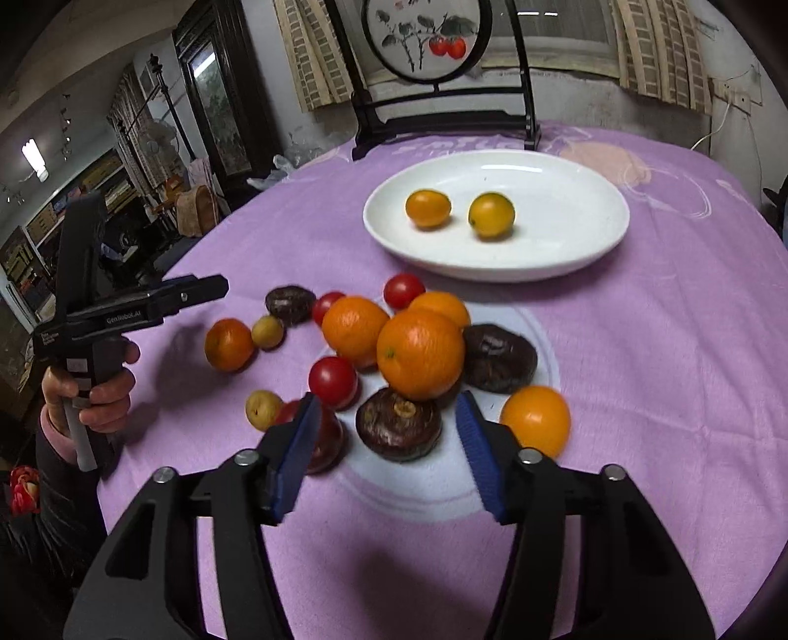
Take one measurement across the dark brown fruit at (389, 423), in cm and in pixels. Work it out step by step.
Real span: about 4.3 cm
Endpoints: (356, 414), (439, 439)
Span in the image = sqrt((439 - 356)^2 + (439 - 414)^2) = 87 px
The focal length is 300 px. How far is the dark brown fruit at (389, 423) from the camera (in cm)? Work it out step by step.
Depth = focal length * real span / span in the image = 300 * 4.3 / 87 = 14.8 cm
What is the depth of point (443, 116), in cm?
47.6
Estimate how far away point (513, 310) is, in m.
0.195
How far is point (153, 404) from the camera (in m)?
0.216
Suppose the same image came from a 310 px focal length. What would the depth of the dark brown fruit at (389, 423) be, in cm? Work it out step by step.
Depth = focal length * real span / span in the image = 310 * 4.3 / 87 = 15.3 cm
